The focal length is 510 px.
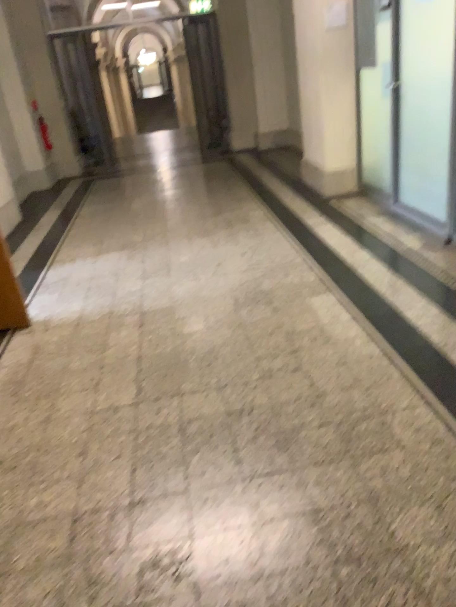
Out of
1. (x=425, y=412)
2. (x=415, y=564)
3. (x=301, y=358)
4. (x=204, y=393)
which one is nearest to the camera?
(x=415, y=564)

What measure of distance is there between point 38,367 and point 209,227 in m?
2.40

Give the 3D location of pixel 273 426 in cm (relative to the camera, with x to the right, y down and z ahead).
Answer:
(18, 52, 210)

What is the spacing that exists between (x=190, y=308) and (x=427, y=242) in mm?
1819

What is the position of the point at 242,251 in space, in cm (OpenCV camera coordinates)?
(11, -41, 409)

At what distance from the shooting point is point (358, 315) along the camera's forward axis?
2877 mm

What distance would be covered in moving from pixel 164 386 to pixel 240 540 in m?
1.00

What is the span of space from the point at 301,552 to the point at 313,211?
150 inches

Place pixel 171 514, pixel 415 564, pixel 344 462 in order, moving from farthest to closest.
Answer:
1. pixel 344 462
2. pixel 171 514
3. pixel 415 564

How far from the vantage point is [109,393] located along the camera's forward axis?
8.12 feet

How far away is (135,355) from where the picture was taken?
2.79 m

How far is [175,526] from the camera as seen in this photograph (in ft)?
5.56

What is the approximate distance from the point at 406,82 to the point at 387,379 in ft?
8.38

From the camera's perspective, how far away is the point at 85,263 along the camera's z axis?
4.27m

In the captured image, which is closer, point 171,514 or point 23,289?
point 171,514

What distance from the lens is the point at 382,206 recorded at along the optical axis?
469 centimetres

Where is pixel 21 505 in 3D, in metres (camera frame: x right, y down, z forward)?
(-0.77, 0.75, 1.88)

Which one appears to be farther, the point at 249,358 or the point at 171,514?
the point at 249,358

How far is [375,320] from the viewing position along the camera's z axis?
9.19ft

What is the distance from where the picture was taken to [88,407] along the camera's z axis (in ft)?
7.82

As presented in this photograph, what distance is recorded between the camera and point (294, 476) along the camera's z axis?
1.83m

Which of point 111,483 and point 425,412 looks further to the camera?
point 425,412

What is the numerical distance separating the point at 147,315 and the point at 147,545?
5.77ft
